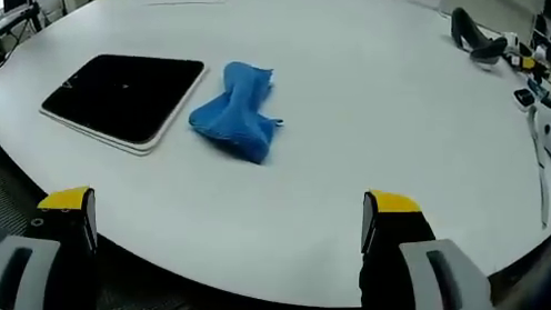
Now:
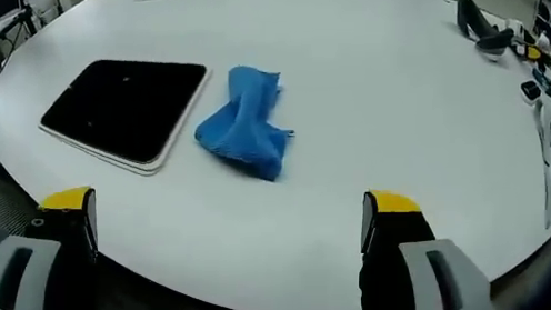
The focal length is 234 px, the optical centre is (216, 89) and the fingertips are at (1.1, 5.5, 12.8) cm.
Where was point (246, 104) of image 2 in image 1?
[238, 94]
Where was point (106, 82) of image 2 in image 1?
[107, 73]
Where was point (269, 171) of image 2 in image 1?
[255, 153]
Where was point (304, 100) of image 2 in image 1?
[296, 97]
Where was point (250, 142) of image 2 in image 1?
[239, 125]
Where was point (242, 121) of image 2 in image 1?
[233, 108]
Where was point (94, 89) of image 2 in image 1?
[97, 79]
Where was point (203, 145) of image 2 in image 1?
[196, 128]
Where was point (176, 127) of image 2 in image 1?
[171, 114]
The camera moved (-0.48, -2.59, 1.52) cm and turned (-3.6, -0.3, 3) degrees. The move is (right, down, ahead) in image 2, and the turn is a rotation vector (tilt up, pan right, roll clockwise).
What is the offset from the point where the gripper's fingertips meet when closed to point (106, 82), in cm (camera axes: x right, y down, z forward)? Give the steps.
Same point in image 1: (107, 73)
Lens distortion: small
Without the rotation = (107, 73) rotated by (3.6, 0.3, -3) degrees = (107, 64)
Disparity in y = 64 − 82 = -18 px
Pixels from centre = 64 − 89 = -25 px
Depth = (focal length × move down − pixels from centre × move ahead) ÷ disparity = (234 × (-2.59) − (-25) × 1.52) ÷ (-18) = (-606.06 − (-38)) ÷ (-18) = -568.06 ÷ (-18) = 31.6 cm
Right of the camera ≈ -16.1 cm
Down from the camera ≈ -1.0 cm
From the fingertips = (right, down, depth) − fingertips = (-16.1, -1.0, 31.6) − (1.1, 5.5, 12.8) = (-17.2, -6.5, 18.8) cm
Between the fingers? no
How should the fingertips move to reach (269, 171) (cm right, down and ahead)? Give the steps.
Same point in image 1: (255, 153)
Lens distortion: too large to triangulate
Estimated depth ≈ 17.7 cm
Right of the camera ≈ 4.3 cm
Down from the camera ≈ 6.6 cm
From the fingertips = (right, down, depth) − fingertips = (4.3, 6.6, 17.7) − (1.1, 5.5, 12.8) = (3.2, 1.1, 4.9) cm
Between the fingers? no
